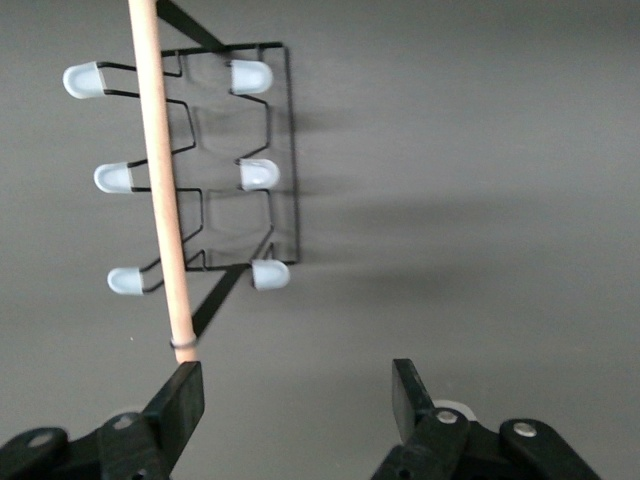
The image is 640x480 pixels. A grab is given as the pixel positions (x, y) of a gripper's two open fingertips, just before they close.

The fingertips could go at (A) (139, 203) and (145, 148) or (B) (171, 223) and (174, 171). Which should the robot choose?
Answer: A

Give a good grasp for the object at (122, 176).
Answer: [[134, 147], [134, 200]]

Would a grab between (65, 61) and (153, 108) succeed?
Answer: Yes

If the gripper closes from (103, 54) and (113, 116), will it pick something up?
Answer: Yes

